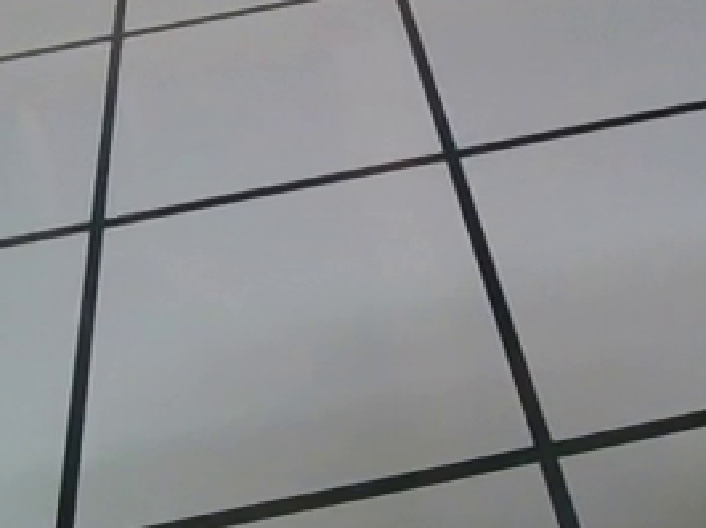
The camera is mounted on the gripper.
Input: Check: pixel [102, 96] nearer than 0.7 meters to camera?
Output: yes
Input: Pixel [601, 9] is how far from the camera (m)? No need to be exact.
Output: Approximately 0.33 meters.
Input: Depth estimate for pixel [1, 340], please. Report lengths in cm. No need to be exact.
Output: 27 centimeters, roughly.
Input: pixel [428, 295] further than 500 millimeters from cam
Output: no
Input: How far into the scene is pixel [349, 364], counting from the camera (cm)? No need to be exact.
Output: Estimated at 25 centimeters.
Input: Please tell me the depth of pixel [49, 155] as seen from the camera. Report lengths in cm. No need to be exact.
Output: That's 32 centimeters.
